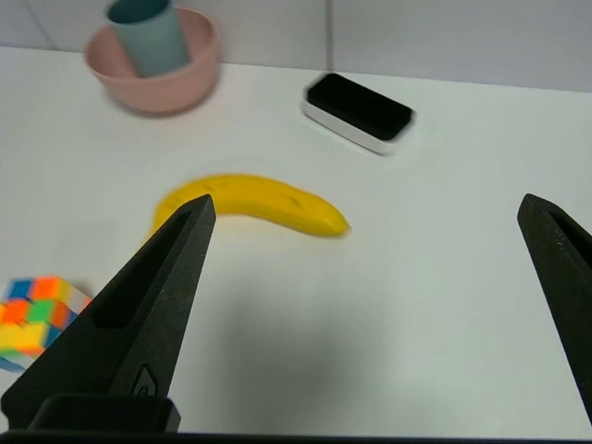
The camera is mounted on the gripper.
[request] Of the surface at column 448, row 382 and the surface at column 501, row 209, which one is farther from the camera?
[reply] The surface at column 501, row 209
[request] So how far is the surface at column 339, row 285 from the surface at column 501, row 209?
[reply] 7.4 inches
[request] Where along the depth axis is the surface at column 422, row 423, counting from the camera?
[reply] 11.4 inches
